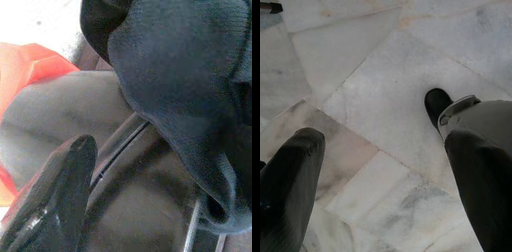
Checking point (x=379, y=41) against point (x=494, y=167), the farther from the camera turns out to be point (x=379, y=41).
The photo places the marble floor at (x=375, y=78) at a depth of 61 centimeters.
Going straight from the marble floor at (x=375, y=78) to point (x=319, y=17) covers 24 centimeters.
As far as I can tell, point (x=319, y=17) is 60 centimeters from the camera.
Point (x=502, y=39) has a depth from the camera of 55 centimeters.
